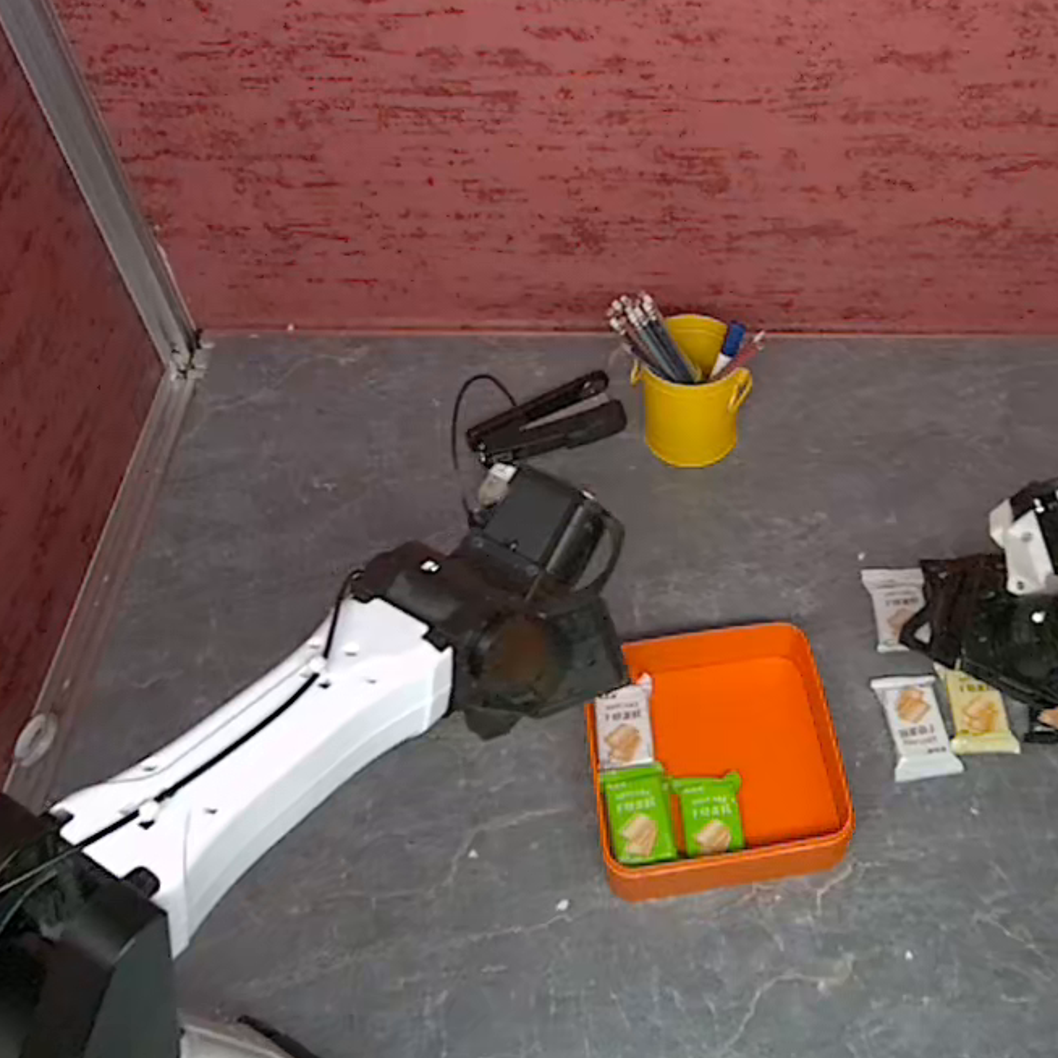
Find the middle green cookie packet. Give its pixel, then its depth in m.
(712, 804), 0.898 m
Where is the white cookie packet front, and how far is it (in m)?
(913, 719), 0.946 m
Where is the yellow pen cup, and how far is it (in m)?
(688, 423), 1.093 m
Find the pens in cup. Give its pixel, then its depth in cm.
(634, 316), 101.6 cm
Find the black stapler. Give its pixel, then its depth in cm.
(583, 408), 114.9 cm
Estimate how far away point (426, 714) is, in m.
0.577
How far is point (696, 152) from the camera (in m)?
1.094
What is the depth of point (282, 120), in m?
1.060
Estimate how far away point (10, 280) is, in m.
0.969
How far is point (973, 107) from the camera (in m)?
1.056
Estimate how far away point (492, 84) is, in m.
1.034
